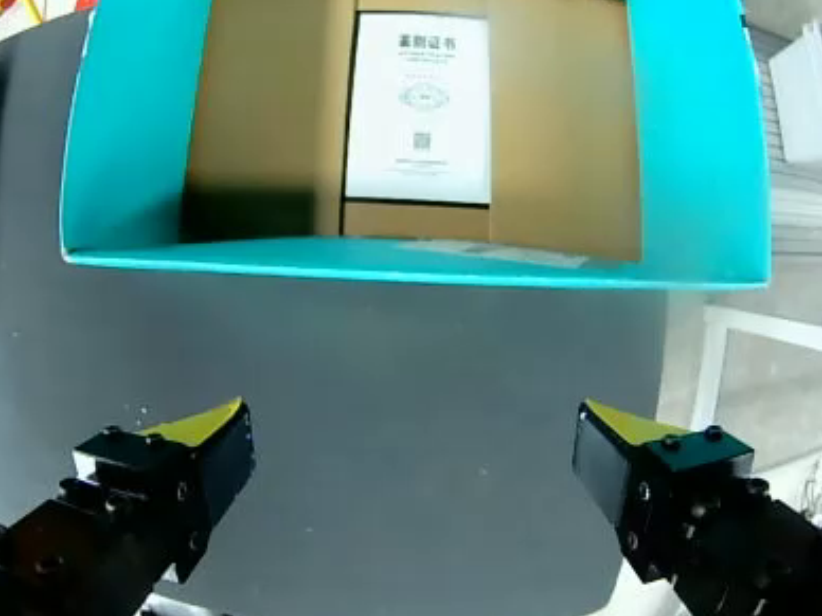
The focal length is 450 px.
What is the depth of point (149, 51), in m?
0.255
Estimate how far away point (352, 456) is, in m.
0.350
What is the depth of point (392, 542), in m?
0.352
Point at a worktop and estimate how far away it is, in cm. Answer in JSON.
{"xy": [416, 367], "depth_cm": 35.0}
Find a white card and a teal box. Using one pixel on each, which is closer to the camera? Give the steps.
White card: pixel (420, 104), depth ≈ 35.0 cm
Teal box: pixel (130, 47), depth ≈ 23.2 cm
Depths: 23.2 < 35.0
Answer: teal box
